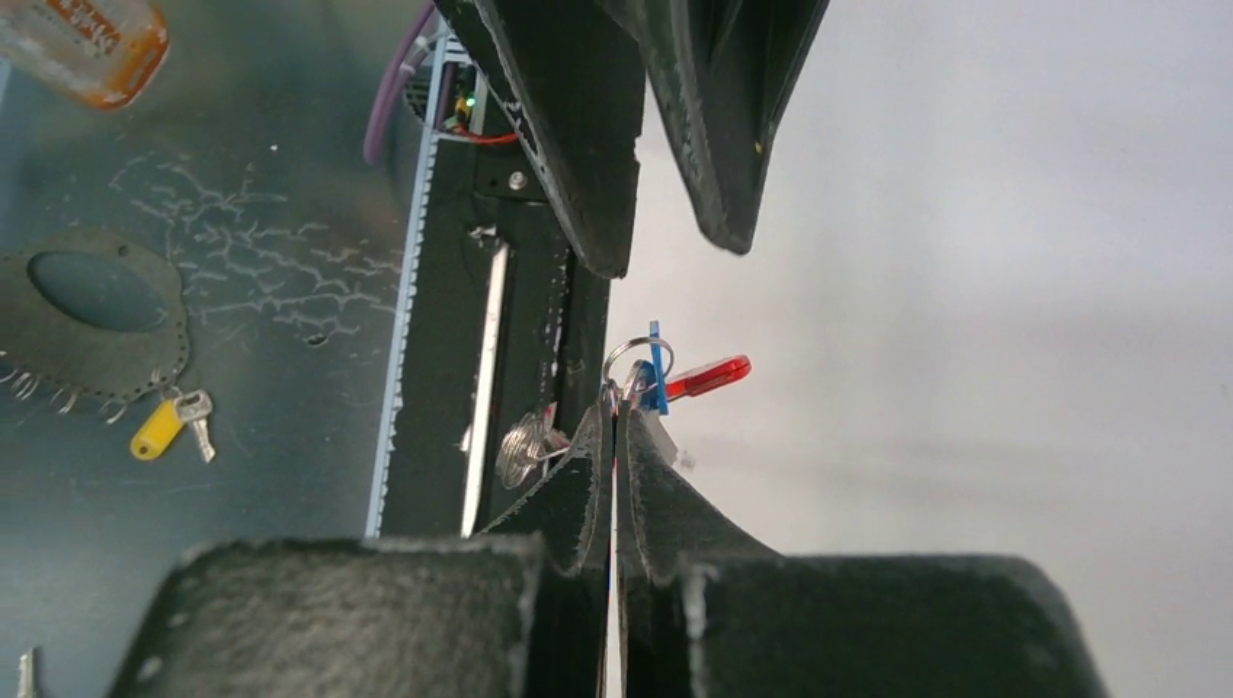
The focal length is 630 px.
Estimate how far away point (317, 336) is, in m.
0.481
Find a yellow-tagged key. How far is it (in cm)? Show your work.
Pixel: (160, 429)
Endpoints: (138, 457), (175, 410)
Span in pixels = sqrt((175 - 138)**2 + (457 - 410)**2) = 60 px
True span ~ 4.2 cm
Depth = focal length * true span / span in pixels = 630 * 4.2 / 60 = 44.1 cm
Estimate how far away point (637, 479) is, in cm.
9.9
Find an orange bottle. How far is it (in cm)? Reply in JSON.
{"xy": [87, 44], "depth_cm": 44.1}
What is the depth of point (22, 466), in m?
0.451
